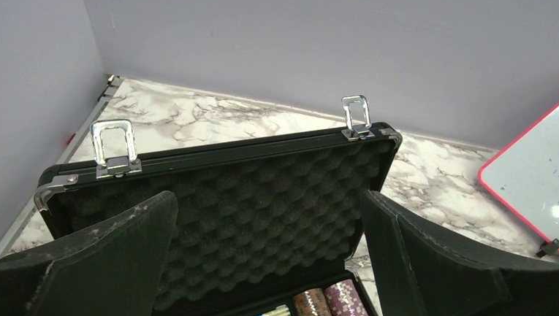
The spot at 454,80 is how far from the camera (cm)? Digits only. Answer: 58.3
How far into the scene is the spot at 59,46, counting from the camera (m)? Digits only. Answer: 0.489
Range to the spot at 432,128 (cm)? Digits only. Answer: 67.6
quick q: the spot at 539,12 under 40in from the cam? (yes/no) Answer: Yes.
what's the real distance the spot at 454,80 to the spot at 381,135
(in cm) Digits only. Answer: 39.4
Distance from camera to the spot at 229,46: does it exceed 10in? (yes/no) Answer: Yes.
